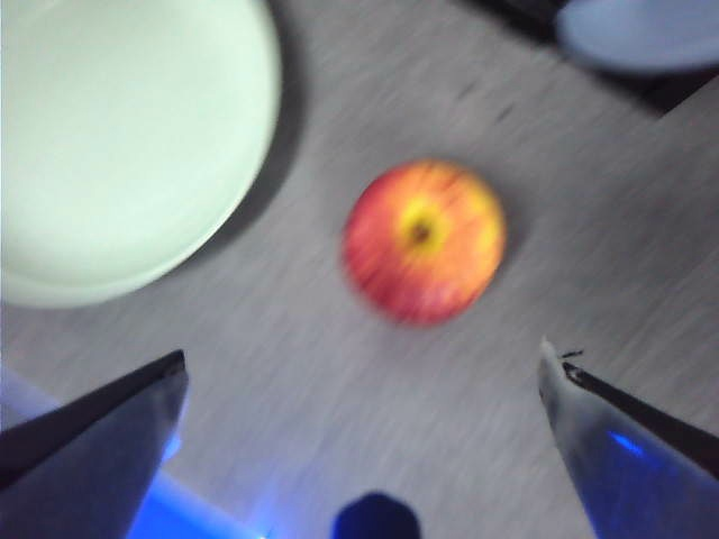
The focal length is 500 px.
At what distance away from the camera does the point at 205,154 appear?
0.279 meters

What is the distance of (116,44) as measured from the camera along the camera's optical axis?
0.947 ft

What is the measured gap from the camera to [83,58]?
289 mm

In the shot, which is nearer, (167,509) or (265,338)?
(167,509)

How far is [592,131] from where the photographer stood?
275 millimetres

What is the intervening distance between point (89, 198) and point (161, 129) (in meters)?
0.055

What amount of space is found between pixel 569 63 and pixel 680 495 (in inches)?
10.31

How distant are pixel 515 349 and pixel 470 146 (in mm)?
112

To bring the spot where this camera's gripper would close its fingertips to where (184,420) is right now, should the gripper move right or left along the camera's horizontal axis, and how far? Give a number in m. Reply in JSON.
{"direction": "left", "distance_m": 0.035}

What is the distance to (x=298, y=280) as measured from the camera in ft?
0.908

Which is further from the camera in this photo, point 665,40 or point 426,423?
point 426,423

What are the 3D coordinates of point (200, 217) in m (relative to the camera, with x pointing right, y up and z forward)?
(-0.090, 0.027, 0.270)

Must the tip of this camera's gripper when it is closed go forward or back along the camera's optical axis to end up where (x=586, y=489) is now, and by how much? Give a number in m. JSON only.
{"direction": "back", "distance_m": 0.044}

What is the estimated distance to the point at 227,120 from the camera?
279 millimetres

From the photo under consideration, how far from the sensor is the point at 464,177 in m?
0.215

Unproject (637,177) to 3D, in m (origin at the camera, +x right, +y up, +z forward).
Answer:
(0.143, 0.048, 0.272)

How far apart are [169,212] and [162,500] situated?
0.693 ft

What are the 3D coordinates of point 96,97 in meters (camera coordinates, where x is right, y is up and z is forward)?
(-0.153, 0.096, 0.286)

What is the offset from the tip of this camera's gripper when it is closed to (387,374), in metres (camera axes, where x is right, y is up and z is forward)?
(0.010, -0.031, 0.137)

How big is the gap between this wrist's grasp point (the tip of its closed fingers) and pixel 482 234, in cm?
9.8

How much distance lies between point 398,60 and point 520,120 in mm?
76

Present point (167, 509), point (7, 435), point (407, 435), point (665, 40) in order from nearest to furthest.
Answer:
point (7, 435)
point (167, 509)
point (665, 40)
point (407, 435)

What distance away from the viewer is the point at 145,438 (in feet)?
0.288

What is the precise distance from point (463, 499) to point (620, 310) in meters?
0.128

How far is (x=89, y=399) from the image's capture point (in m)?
0.081

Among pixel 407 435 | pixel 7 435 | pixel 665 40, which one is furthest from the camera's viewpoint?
pixel 407 435
